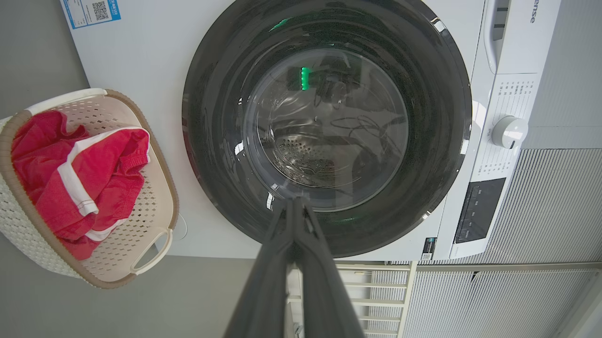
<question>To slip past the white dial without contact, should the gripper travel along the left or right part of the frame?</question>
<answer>Left</answer>
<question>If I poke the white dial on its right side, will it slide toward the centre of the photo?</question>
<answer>Yes</answer>
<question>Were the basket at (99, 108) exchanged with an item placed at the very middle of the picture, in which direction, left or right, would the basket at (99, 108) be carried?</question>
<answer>Right</answer>
